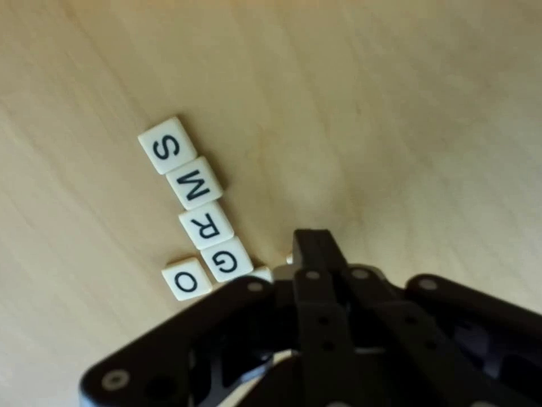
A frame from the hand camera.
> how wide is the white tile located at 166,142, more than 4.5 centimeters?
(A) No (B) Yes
(A) No
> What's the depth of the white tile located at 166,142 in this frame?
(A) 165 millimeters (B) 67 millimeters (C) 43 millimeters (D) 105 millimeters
(A) 165 millimeters
